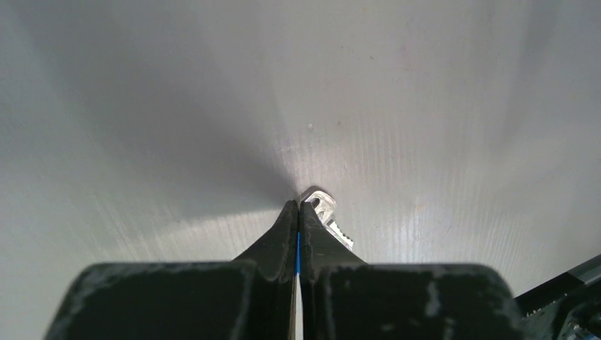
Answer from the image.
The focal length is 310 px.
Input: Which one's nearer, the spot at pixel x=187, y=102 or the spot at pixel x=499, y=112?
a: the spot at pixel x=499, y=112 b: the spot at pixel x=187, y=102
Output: b
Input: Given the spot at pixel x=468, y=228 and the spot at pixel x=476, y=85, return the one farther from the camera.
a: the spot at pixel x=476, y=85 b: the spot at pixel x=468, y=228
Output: b
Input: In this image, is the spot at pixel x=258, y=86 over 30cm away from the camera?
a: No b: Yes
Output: a
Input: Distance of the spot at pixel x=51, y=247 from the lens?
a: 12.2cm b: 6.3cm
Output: a
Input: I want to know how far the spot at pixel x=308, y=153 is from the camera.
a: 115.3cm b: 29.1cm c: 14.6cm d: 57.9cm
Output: c
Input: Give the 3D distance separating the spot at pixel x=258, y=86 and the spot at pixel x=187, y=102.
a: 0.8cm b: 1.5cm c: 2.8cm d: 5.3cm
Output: c
